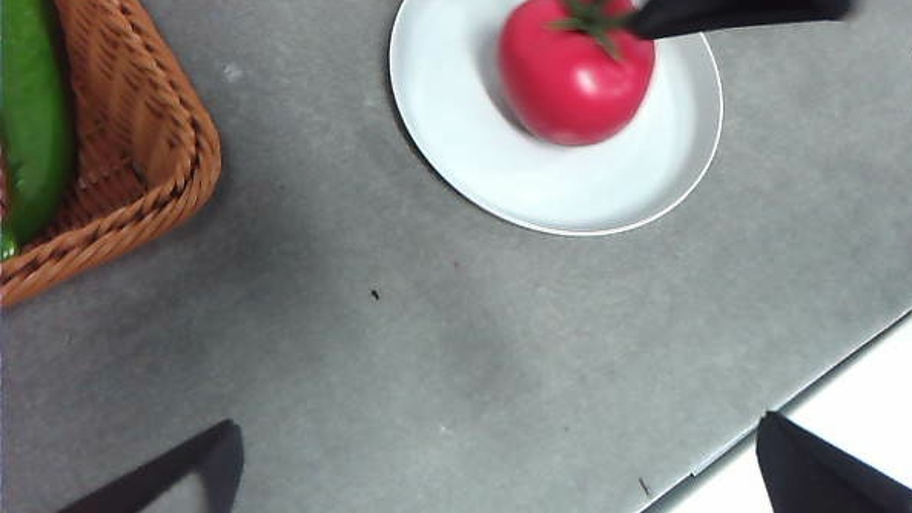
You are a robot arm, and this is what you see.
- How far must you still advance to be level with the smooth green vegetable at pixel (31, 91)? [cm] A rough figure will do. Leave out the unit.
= 20
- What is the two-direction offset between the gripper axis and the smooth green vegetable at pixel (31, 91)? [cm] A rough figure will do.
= 20 to the left and 4 up
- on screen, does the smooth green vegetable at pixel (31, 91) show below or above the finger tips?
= above
